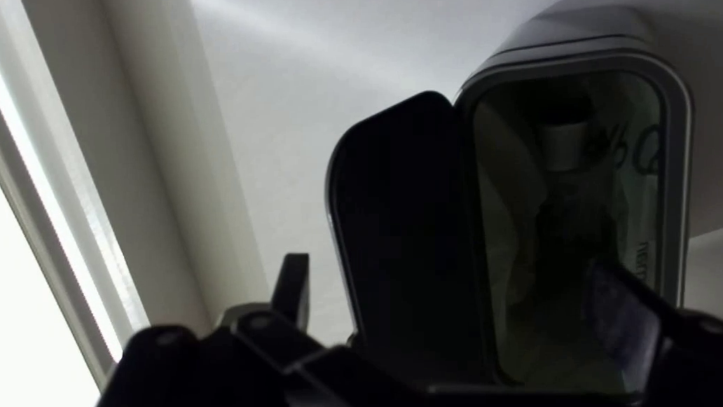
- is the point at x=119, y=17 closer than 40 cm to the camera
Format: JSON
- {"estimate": false}
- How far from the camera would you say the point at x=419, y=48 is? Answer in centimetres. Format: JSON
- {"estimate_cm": 49.0}
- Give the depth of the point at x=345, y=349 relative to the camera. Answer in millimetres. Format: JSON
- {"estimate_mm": 98}
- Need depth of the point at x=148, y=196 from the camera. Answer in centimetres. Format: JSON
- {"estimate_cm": 65.9}
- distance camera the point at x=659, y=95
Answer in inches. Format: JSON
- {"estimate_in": 10.2}
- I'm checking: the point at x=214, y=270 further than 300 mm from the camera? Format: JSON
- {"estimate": true}
